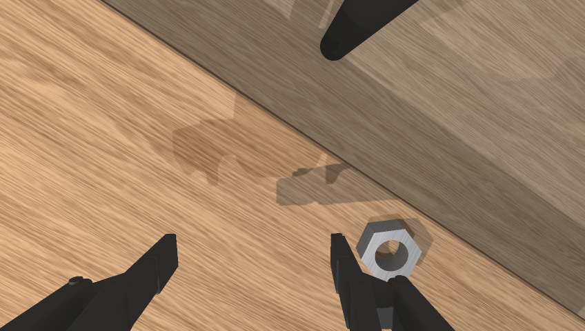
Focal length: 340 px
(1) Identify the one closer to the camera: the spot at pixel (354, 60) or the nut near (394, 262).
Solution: nut near (394, 262)
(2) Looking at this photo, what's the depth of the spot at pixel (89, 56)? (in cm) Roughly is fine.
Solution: 23
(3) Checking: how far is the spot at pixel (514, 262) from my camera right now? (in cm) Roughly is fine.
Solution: 123
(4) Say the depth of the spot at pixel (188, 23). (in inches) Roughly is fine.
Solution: 42
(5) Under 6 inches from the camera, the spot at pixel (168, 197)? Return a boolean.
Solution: False
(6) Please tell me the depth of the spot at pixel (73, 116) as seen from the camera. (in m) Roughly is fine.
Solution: 0.24
